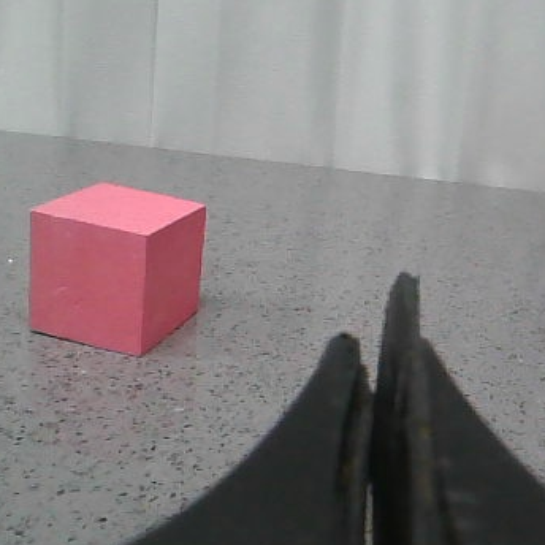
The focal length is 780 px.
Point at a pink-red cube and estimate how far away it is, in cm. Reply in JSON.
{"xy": [118, 251], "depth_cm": 35.3}
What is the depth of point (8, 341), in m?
0.365
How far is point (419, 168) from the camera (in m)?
0.798
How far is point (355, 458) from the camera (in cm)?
9.4
